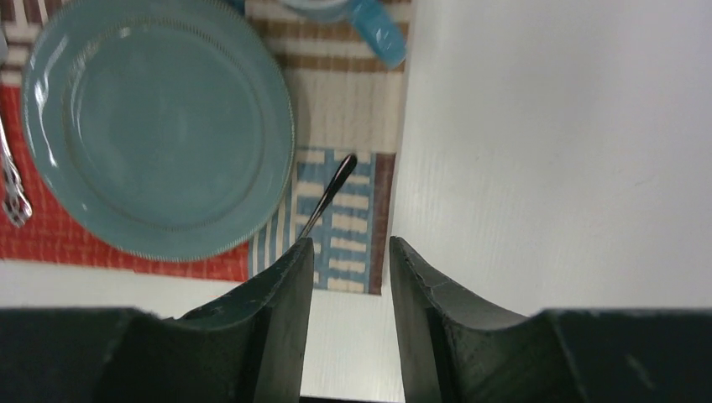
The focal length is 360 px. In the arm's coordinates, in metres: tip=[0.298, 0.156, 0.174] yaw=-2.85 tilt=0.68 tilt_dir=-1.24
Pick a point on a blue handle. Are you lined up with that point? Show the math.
Blue handle: pixel (379, 31)
Spot straight below the gripper: (358, 183)
Error right in the image ~ 0.012 m
Error up in the image ~ 0.100 m
Image right, in the arm's axes = (cos(yaw), sin(yaw)) = (cos(-2.85), sin(-2.85)) = (-0.958, -0.287)
Image up, in the arm's axes = (-sin(yaw), cos(yaw)) = (0.287, -0.958)
Move = error right * image right + error up * image up = 0.012 * (-0.958, -0.287) + 0.100 * (0.287, -0.958) = (0.017, -0.099) m
Goal = tip + move = (0.298, 0.156) + (0.017, -0.099) = (0.315, 0.057) m
Distance to move = sqrt(0.017**2 + (-0.099)**2) = 0.100 m
Lined up (within 0.02 m)? 0.100 >= 0.02, so no
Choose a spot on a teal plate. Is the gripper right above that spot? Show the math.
Teal plate: pixel (159, 122)
Spot straight below the gripper: (358, 183)
Error right in the image ~ -0.165 m
Error up in the image ~ 0.051 m
Image right, in the arm's axes = (cos(yaw), sin(yaw)) = (cos(-2.85), sin(-2.85)) = (-0.958, -0.287)
Image up, in the arm's axes = (-sin(yaw), cos(yaw)) = (0.287, -0.958)
Move = error right * image right + error up * image up = -0.165 * (-0.958, -0.287) + 0.051 * (0.287, -0.958) = (0.173, -0.002) m
Goal = tip + move = (0.298, 0.156) + (0.173, -0.002) = (0.471, 0.154) m
Distance to move = sqrt(0.173**2 + (-0.002)**2) = 0.173 m
Lined up (within 0.02 m)? 0.173 >= 0.02, so no
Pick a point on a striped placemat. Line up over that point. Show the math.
Striped placemat: pixel (347, 92)
Spot straight below the gripper: (358, 183)
Error right in the image ~ -0.010 m
Error up in the image ~ 0.074 m
Image right, in the arm's axes = (cos(yaw), sin(yaw)) = (cos(-2.85), sin(-2.85)) = (-0.958, -0.287)
Image up, in the arm's axes = (-sin(yaw), cos(yaw)) = (0.287, -0.958)
Move = error right * image right + error up * image up = -0.010 * (-0.958, -0.287) + 0.074 * (0.287, -0.958) = (0.031, -0.068) m
Goal = tip + move = (0.298, 0.156) + (0.031, -0.068) = (0.329, 0.088) m
Distance to move = sqrt(0.031**2 + (-0.068)**2) = 0.075 m
Lined up already (within 0.02 m)? 0.075 >= 0.02, so no
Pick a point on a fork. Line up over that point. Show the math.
Fork: pixel (16, 205)
Spot straight below the gripper: (358, 183)
Error right in the image ~ -0.308 m
Error up in the image ~ -0.022 m
Image right, in the arm's axes = (cos(yaw), sin(yaw)) = (cos(-2.85), sin(-2.85)) = (-0.958, -0.287)
Image up, in the arm's axes = (-sin(yaw), cos(yaw)) = (0.287, -0.958)
Move = error right * image right + error up * image up = -0.308 * (-0.958, -0.287) + (-0.022) * (0.287, -0.958) = (0.289, 0.109) m
Goal = tip + move = (0.298, 0.156) + (0.289, 0.109) = (0.587, 0.265) m
Distance to move = sqrt(0.289**2 + 0.109**2) = 0.309 m
Lined up already (within 0.02 m)? 0.309 >= 0.02, so no
